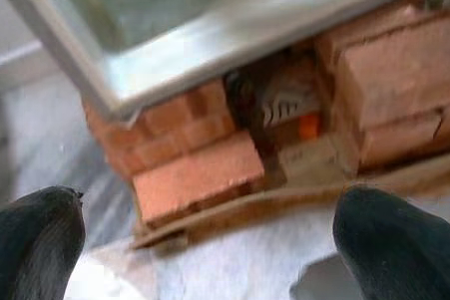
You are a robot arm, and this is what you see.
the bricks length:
20.3 cm
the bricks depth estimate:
64.0 cm
